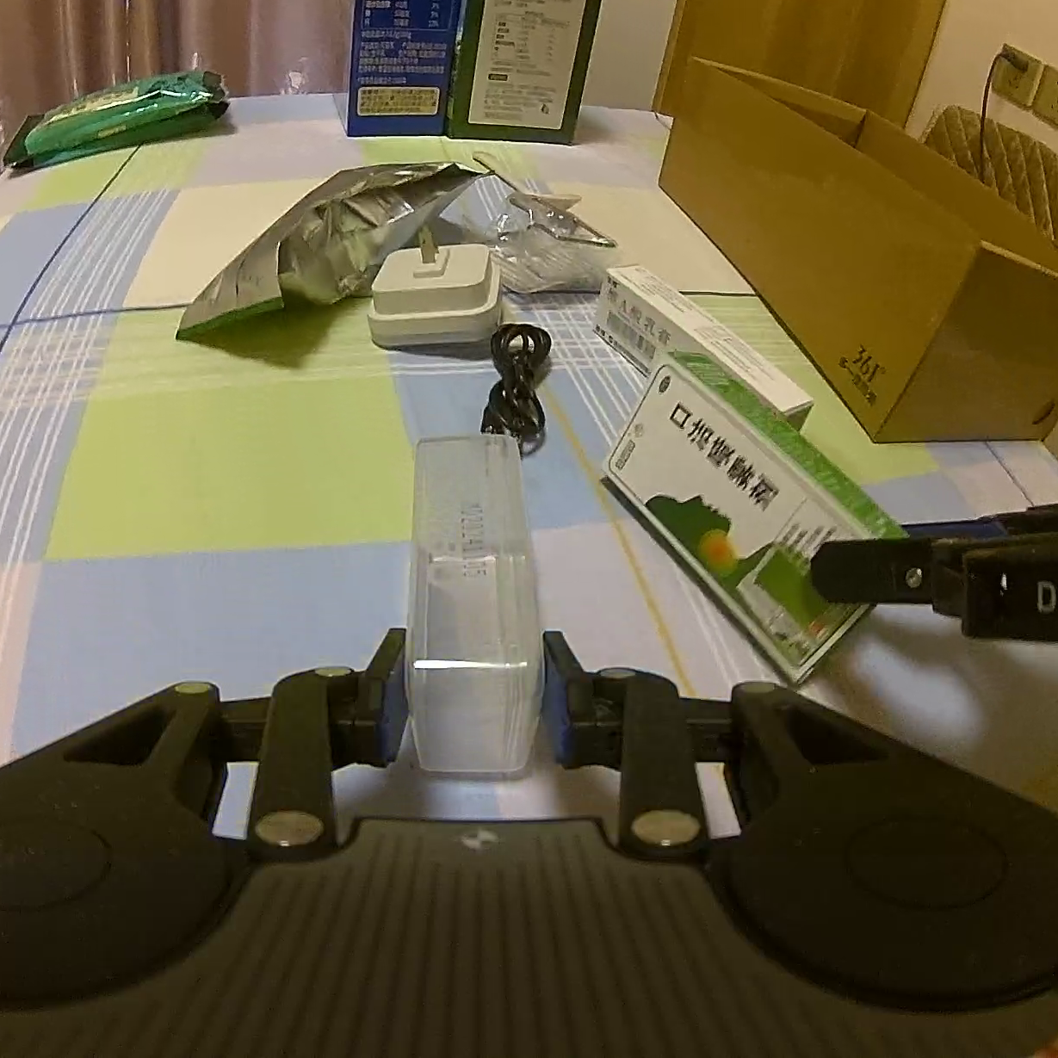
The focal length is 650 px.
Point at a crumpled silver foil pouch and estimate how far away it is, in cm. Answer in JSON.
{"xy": [330, 250], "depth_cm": 30.5}
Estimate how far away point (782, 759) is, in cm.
7.0
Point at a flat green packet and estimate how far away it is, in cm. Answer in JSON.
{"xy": [123, 116], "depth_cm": 44.7}
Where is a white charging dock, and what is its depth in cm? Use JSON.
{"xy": [437, 306], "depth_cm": 29.4}
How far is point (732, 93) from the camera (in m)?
0.38
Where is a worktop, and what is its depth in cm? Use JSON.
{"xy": [54, 473], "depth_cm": 22.5}
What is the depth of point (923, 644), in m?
0.22
